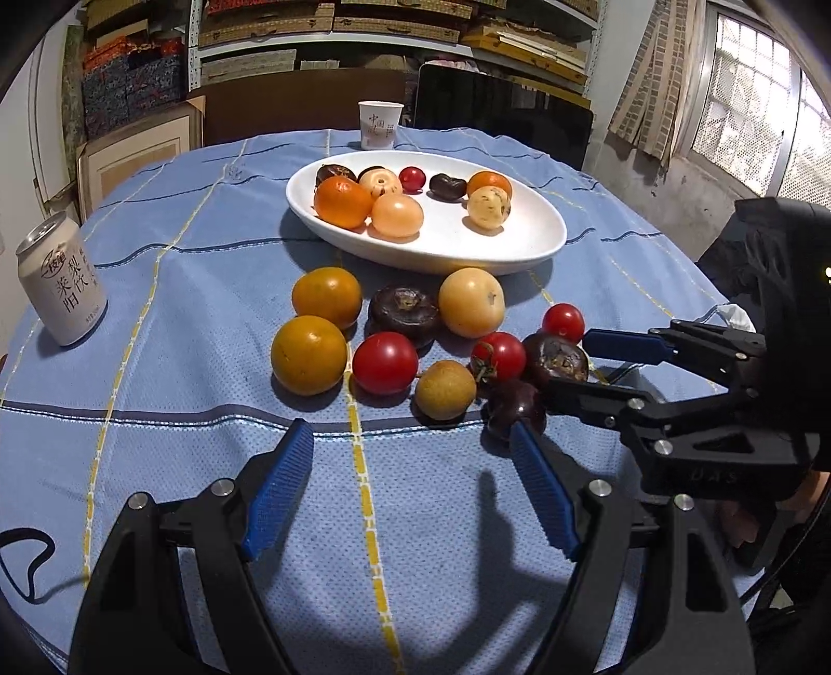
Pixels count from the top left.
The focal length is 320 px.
**To make the red tomato at x=385, y=362 bump the smooth dark purple fruit at x=514, y=399 by a sideways shove, should the shove go leftward or rightward, as the camera sees it?**
Rightward

**Keeping the red tomato at x=385, y=362 visible while masking the smooth dark purple fruit at x=514, y=399, from which side of the image should a card slide in: right or left?**
Right

